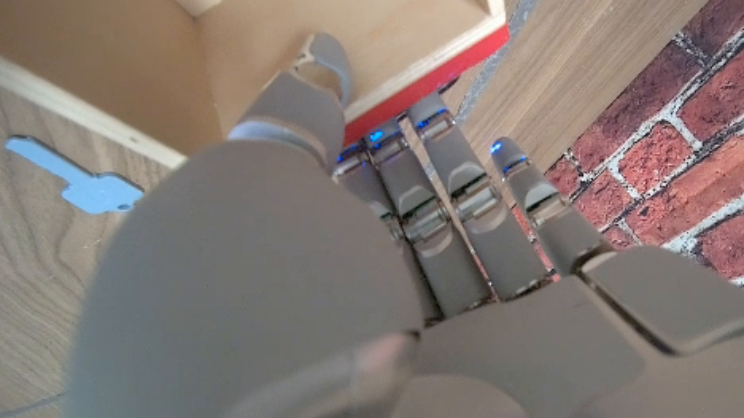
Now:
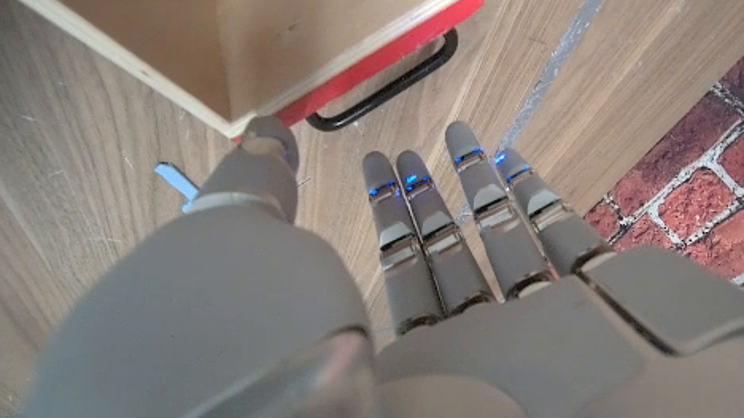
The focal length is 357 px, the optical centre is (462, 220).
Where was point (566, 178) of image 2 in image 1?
[530, 136]
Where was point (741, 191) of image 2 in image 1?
[698, 145]
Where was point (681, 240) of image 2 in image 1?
[639, 195]
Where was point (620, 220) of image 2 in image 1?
[581, 176]
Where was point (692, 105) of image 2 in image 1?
[654, 56]
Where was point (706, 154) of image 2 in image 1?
[666, 108]
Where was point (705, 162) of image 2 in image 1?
[664, 116]
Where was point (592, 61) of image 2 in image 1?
[564, 3]
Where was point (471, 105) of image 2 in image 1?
hidden
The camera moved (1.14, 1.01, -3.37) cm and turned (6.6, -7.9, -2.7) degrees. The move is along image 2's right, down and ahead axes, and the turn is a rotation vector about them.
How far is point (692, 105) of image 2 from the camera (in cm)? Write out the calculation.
In image 1: (654, 56)
Lens distortion: small, but non-square pixels can throw off triangulation
Depth ≈ 46.0 cm
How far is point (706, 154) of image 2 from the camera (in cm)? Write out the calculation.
In image 1: (666, 108)
Lens distortion: small, but non-square pixels can throw off triangulation
Depth ≈ 46.0 cm
